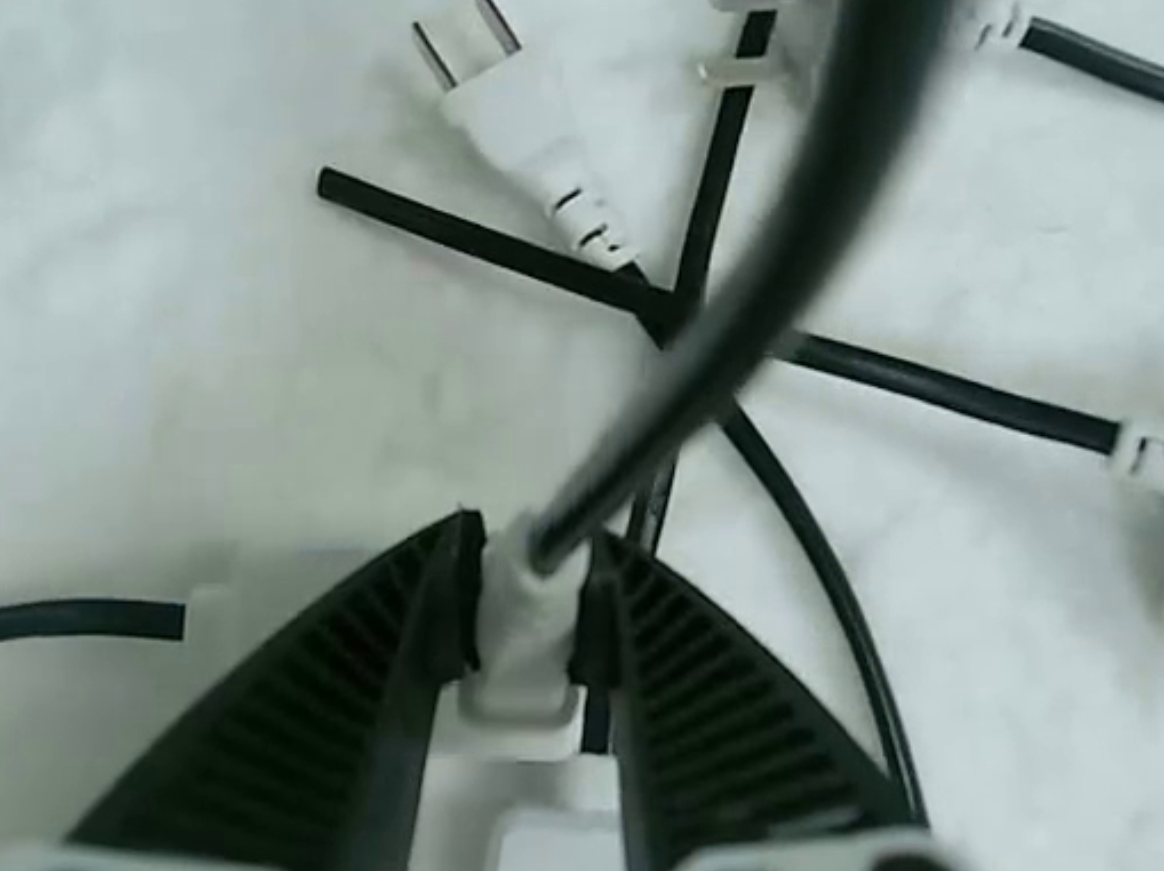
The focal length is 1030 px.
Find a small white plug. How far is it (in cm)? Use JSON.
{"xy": [511, 106], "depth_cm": 16.2}
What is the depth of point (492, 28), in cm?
16.7
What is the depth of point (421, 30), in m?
0.167
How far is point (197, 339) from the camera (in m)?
0.158
